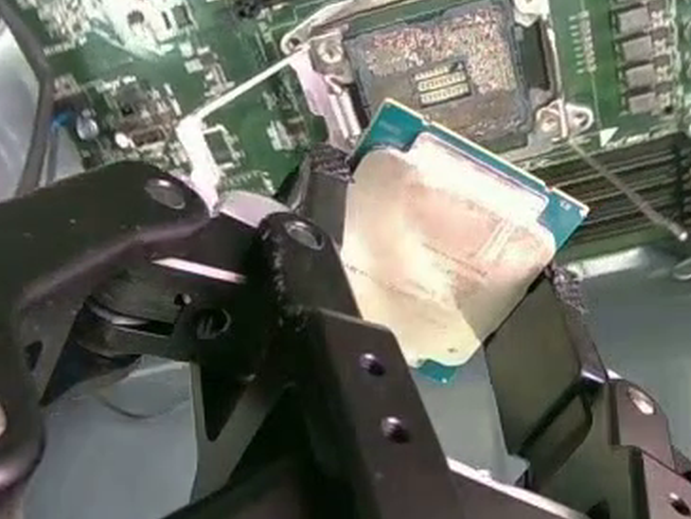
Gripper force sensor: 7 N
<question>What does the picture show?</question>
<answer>A black gripper holds a CPU near an open socket on a green circuit board.</answer>
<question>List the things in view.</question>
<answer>Black gripper, CPU, CPU socket, green motherboard, black slots, metal levers</answer>
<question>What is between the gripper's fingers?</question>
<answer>A CPU</answer>
<question>How far is pixel (218, 281) from me, looking through this camera in cm?</question>
<answer>roughly 10.2 centimeters</answer>
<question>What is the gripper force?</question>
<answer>7 N</answer>
